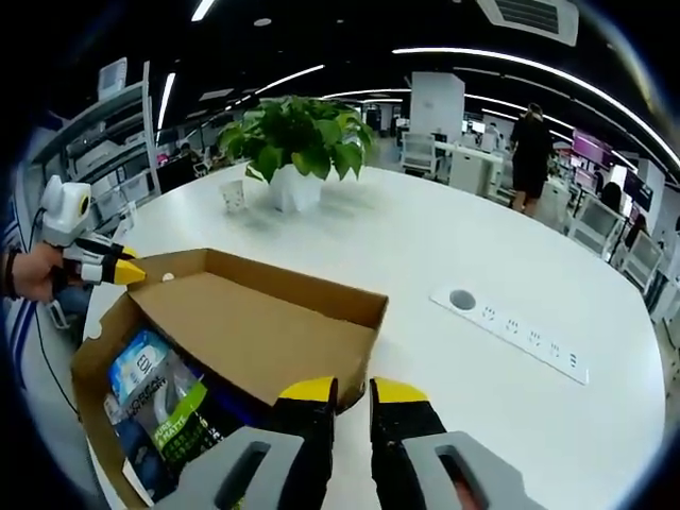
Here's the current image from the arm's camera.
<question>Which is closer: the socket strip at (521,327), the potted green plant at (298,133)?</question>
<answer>The socket strip</answer>
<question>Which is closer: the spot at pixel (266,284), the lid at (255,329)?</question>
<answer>The lid at (255,329)</answer>
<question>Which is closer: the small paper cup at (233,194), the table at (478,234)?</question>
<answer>The table</answer>
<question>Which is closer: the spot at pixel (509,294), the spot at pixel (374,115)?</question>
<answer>The spot at pixel (509,294)</answer>
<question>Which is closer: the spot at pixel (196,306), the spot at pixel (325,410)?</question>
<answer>The spot at pixel (325,410)</answer>
